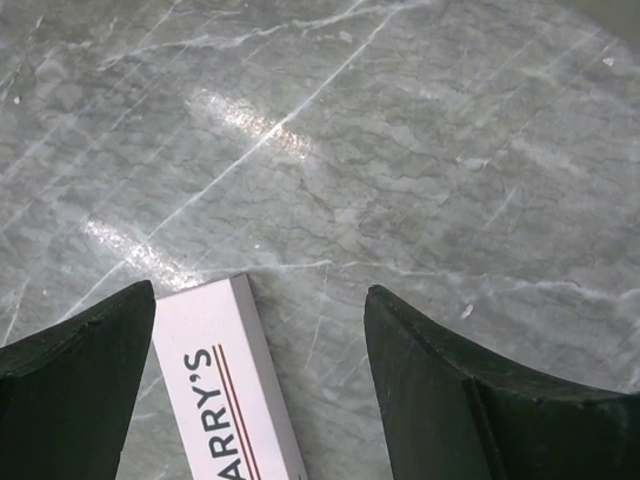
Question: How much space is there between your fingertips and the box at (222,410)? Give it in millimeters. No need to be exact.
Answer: 139 mm

